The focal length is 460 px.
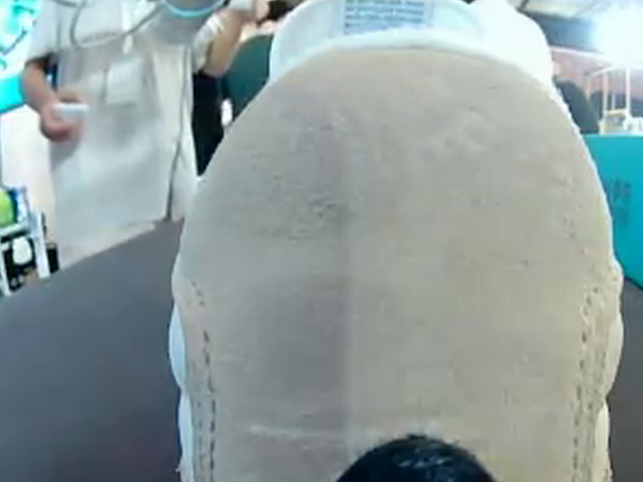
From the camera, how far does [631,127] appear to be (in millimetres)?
3997

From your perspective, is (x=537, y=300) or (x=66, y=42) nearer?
(x=537, y=300)

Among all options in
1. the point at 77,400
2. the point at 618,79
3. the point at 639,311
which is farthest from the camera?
the point at 618,79

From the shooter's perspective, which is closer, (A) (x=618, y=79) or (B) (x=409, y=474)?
(B) (x=409, y=474)

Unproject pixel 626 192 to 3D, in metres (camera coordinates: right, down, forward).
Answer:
(0.288, -0.060, 0.370)

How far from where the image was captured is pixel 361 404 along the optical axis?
0.187 ft

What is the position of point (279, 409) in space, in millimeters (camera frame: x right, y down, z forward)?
(-6, 23, 60)

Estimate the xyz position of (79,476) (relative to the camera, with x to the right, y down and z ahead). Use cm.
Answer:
(-10.1, 8.6, 14.6)

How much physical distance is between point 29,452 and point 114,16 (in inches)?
39.82

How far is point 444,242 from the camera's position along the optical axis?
0.058 m

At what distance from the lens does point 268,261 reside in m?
0.064

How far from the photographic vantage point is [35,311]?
1.196 feet

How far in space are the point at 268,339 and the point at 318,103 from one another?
34mm

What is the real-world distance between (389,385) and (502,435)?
17 mm

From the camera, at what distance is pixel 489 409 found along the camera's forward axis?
5.5 centimetres

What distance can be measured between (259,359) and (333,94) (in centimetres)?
3.9

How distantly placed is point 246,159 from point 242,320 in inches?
0.92

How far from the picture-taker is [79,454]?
16.1 cm

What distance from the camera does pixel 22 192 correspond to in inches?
72.75

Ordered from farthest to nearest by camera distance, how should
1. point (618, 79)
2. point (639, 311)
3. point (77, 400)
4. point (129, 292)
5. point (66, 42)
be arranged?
point (618, 79) → point (66, 42) → point (129, 292) → point (639, 311) → point (77, 400)

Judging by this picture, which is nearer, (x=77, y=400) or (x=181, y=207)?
(x=77, y=400)

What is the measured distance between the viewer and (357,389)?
0.058 m
